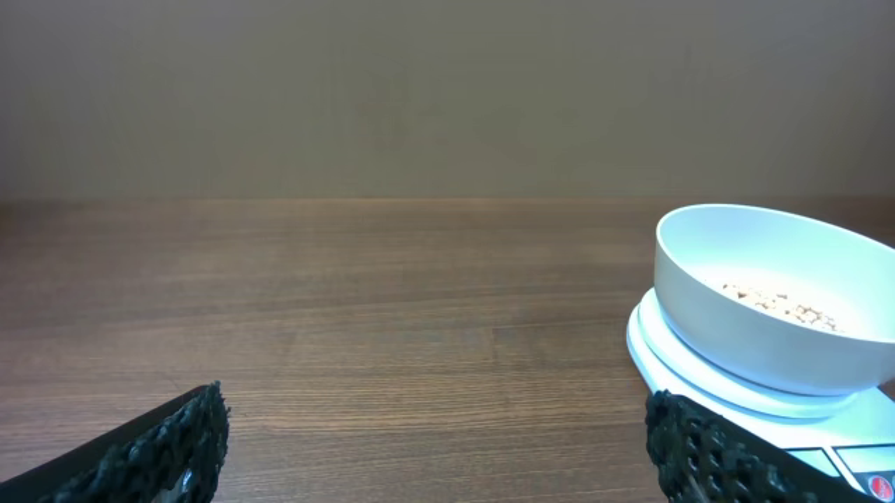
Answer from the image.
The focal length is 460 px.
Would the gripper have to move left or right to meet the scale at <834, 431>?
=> Hmm, right.
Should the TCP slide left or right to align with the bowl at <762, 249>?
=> It's right for the bowl at <762, 249>.
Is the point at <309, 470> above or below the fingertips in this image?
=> The point at <309, 470> appears below the fingertips in the image.
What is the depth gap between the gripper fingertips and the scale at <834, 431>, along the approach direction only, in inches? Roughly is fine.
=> 5 inches ahead.
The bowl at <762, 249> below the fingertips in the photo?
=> No.
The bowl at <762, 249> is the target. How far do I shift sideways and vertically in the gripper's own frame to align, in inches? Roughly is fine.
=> The gripper should go 10 inches to the right and 3 inches down.
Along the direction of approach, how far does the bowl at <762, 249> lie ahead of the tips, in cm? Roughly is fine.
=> About 26 centimetres, forward only.
